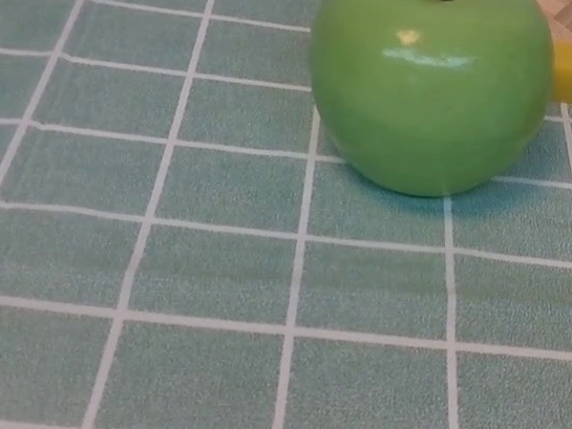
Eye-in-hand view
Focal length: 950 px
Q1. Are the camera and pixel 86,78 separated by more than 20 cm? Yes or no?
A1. yes

